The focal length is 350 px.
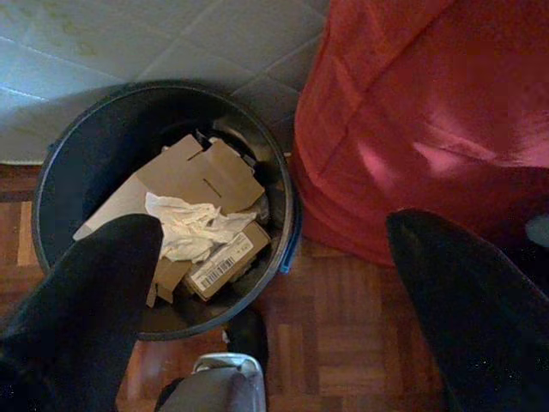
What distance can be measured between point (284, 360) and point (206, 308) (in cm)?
27.9

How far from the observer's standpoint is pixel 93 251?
0.241 feet

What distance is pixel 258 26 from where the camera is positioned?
0.316m

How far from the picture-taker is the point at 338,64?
0.213m

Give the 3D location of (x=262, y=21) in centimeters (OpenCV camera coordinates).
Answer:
(-1.0, -16.6, 31.1)

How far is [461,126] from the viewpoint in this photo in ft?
0.596

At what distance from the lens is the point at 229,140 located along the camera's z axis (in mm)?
477

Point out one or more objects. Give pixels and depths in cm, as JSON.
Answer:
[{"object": "black round bin", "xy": [162, 206], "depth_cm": 48.8}, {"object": "crumpled white paper", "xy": [193, 226], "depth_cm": 48.8}, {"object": "barcode label", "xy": [222, 265], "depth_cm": 46.4}]

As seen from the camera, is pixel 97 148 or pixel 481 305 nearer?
pixel 481 305

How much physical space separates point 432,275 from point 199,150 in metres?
0.428

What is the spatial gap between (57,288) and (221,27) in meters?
0.310

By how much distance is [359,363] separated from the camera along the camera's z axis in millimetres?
614

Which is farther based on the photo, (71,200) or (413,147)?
(71,200)

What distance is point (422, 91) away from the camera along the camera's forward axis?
0.175 metres

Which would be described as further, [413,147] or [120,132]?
[120,132]

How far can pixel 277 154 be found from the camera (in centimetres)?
37.4

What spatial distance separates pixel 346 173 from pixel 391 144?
78mm

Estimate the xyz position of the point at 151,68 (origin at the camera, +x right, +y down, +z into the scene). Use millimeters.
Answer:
(-133, -150, 375)
